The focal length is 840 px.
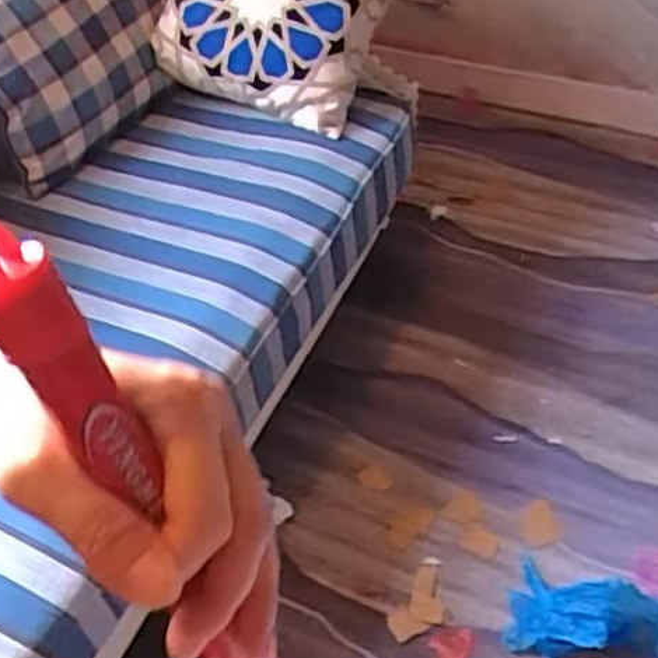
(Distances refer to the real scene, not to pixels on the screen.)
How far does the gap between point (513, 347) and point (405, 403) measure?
26.6 centimetres

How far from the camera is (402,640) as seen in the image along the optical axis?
51.49 inches

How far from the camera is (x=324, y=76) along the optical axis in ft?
4.80

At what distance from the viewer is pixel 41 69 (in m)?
1.36

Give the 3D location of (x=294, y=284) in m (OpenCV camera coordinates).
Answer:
(-0.053, -0.068, 1.299)

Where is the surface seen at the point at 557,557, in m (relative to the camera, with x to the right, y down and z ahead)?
(0.362, 0.362, 1.373)

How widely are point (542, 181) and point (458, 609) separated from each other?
44.84 inches

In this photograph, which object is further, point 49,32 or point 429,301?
point 429,301

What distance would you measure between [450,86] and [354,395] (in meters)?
1.05

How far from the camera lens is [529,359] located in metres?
1.69

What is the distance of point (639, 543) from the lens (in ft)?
4.55

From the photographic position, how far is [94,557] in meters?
0.24

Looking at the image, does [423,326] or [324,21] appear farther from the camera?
[423,326]

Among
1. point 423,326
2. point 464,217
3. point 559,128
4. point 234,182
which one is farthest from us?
point 559,128

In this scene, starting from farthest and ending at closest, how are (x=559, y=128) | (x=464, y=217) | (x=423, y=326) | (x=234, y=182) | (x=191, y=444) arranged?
(x=559, y=128), (x=464, y=217), (x=423, y=326), (x=234, y=182), (x=191, y=444)

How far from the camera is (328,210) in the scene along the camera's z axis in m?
1.39

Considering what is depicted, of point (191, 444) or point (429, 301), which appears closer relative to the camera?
point (191, 444)

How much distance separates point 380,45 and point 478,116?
0.34 meters

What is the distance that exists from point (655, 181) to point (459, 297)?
0.66m

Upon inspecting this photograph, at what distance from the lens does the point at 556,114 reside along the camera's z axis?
227.7 cm

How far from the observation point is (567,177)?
208.7 centimetres

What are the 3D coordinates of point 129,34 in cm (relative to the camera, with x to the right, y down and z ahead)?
(-36.3, -53.7, 149.8)

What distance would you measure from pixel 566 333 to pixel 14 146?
1.11 meters
